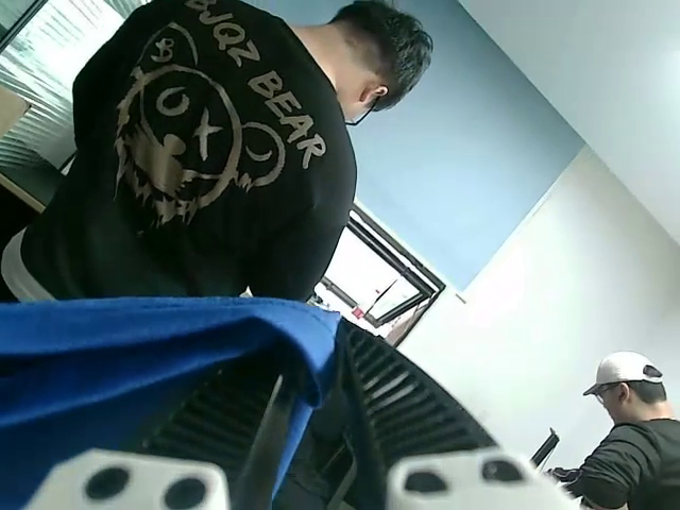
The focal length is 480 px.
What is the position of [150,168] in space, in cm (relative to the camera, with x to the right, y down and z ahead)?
(-29.5, -12.8, 70.7)

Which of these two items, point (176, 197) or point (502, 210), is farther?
point (502, 210)

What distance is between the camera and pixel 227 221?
726 mm

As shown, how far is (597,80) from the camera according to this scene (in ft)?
7.353

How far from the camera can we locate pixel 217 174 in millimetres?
706

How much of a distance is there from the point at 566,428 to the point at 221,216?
2626 millimetres

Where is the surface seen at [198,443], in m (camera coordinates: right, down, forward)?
(-0.027, 0.033, 0.085)

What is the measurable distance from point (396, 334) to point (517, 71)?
1.469 meters

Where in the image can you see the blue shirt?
(128,351)

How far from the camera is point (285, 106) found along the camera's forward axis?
70.3 centimetres

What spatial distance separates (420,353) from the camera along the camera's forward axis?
2479mm

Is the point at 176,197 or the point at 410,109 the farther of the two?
the point at 410,109

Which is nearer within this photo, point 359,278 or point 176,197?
point 176,197

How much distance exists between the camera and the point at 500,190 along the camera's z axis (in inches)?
98.30

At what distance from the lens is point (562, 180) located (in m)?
2.577

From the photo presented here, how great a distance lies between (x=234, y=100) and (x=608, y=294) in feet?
8.547

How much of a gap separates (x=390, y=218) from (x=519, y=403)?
124.9 cm

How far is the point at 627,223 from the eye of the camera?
2.681 meters
